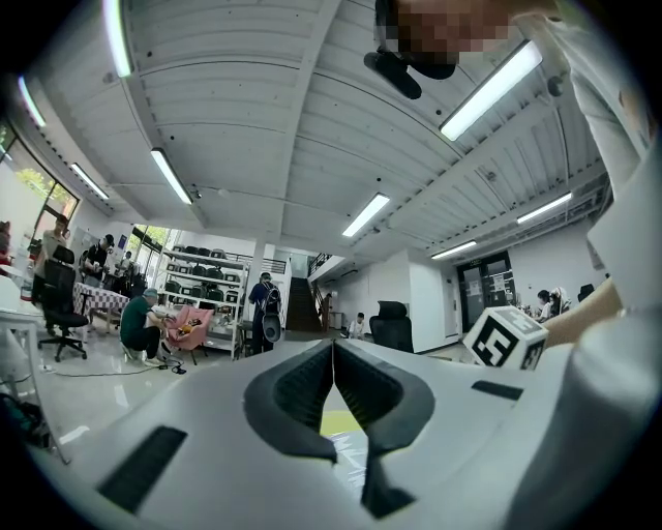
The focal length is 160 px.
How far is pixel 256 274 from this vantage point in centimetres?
336.2

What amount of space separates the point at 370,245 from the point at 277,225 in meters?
2.39

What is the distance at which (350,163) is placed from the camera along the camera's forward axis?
1.82m

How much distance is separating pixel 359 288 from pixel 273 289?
145.88 inches

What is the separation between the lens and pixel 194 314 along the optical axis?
2.21 metres

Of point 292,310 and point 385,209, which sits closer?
point 385,209

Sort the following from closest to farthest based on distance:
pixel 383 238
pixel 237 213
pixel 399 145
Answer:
pixel 399 145 < pixel 237 213 < pixel 383 238

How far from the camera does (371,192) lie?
2298 millimetres

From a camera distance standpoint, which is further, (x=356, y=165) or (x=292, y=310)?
(x=292, y=310)

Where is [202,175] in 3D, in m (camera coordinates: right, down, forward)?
(-2.068, -1.420, 1.890)

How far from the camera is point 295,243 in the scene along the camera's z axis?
153.24 inches

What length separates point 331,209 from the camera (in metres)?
2.82

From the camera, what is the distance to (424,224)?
116.68 inches

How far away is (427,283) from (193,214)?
5904mm

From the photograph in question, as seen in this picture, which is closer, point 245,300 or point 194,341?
point 194,341

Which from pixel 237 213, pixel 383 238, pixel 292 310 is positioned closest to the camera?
pixel 237 213

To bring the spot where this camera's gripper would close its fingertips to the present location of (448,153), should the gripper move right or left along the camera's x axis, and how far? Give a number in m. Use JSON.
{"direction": "right", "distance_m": 1.443}

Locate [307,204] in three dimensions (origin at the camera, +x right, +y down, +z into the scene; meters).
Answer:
(-0.419, -1.064, 2.686)

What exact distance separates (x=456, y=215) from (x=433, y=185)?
1.20m

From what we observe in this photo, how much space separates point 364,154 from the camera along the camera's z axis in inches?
65.98

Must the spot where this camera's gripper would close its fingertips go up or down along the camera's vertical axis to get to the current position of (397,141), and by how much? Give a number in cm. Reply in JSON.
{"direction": "up", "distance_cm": 145.3}

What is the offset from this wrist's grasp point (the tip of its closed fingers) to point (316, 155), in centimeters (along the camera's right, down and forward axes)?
(-19.8, -141.6, 163.1)

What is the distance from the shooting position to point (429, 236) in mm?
3428

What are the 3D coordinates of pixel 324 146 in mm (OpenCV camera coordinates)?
(-81, -1395, 1605)

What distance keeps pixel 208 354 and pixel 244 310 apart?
114.7 cm

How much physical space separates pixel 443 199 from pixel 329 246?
2.85 m

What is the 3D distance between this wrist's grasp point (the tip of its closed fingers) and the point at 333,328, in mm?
6010
